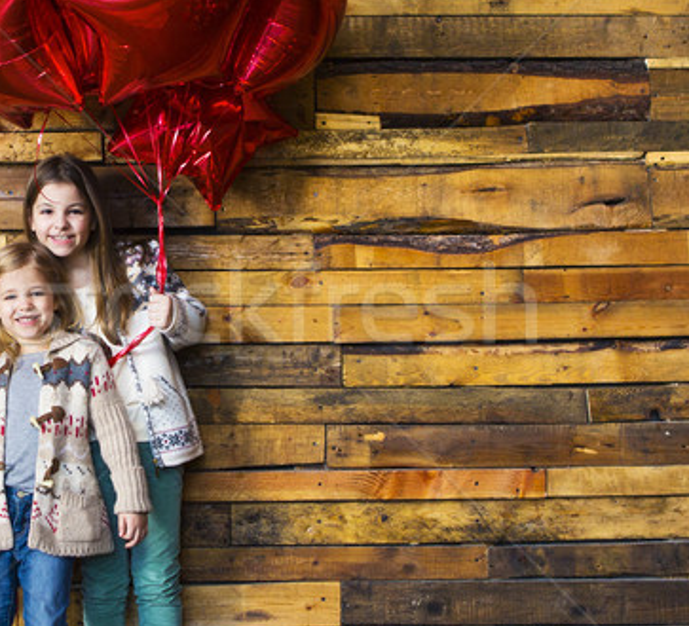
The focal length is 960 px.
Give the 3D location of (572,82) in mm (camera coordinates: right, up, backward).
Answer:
(623, 634, -2684)

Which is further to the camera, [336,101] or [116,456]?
[336,101]

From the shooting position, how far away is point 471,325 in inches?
103

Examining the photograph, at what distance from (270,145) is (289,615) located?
126 centimetres

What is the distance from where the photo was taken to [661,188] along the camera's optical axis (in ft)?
8.81

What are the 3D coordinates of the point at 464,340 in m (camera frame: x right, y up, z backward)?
(0.32, -0.07, -2.62)

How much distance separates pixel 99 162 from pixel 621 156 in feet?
4.66

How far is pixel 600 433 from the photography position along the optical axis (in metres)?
2.64

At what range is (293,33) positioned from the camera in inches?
81.4

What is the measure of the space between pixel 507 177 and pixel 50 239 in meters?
1.23

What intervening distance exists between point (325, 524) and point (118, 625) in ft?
1.94

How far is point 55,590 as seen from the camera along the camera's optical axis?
7.00 feet

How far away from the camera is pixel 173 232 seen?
2542 mm

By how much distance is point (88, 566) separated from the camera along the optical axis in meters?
2.34

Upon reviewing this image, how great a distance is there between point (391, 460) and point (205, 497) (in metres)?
0.51

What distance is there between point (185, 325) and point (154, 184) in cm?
42

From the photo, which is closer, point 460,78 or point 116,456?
point 116,456

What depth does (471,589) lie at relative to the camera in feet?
8.49

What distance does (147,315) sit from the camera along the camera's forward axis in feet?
7.64

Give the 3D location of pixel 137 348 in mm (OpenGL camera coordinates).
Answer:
(-510, -87, -2332)
